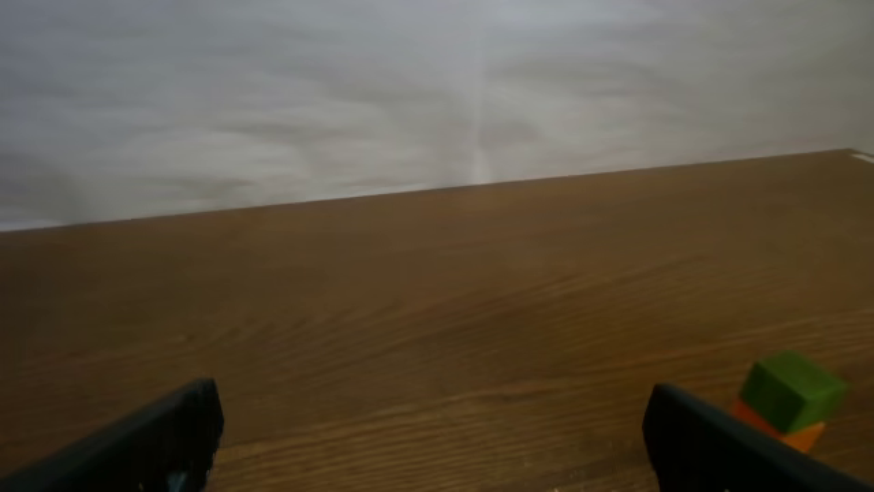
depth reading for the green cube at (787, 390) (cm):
22.0
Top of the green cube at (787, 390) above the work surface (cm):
10.3
